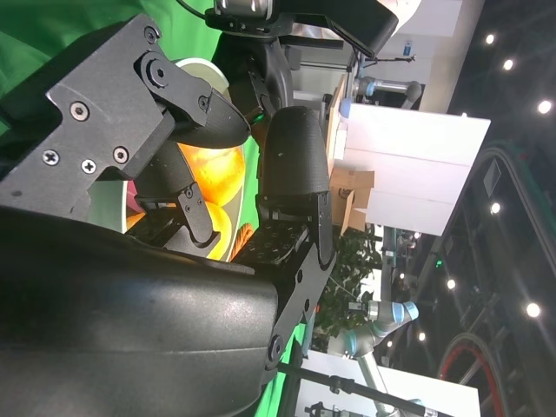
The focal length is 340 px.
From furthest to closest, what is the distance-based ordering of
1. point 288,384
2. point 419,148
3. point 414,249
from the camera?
point 414,249 > point 419,148 > point 288,384

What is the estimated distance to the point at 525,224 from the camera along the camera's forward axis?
325.2 centimetres

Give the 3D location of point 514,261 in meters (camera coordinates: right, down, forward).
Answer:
(2.322, 0.542, 3.330)

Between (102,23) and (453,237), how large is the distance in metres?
5.006

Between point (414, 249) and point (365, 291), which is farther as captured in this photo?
point (414, 249)

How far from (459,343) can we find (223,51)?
15.795 feet

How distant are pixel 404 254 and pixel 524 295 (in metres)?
1.789

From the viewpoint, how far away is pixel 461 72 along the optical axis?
163.79 inches

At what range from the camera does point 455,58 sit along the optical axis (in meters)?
4.067

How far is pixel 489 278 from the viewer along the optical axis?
3.714 m

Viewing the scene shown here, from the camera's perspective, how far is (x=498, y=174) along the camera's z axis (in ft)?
12.354

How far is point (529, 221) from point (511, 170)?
571 millimetres

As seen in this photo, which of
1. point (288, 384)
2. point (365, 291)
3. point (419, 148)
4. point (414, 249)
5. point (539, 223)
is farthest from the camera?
point (414, 249)

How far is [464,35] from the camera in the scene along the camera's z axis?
3.878 m

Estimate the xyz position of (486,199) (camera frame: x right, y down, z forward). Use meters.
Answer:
(2.402, -0.096, 3.938)

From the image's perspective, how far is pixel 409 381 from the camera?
68.03 inches

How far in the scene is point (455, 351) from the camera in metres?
4.259

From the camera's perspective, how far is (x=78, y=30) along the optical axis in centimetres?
24.2

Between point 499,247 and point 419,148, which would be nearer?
point 419,148

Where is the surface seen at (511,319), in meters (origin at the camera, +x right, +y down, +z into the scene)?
(2.260, 1.100, 3.288)

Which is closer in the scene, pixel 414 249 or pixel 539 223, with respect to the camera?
pixel 539 223

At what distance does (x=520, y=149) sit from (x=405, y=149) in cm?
206.8

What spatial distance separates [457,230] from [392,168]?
270.1 cm
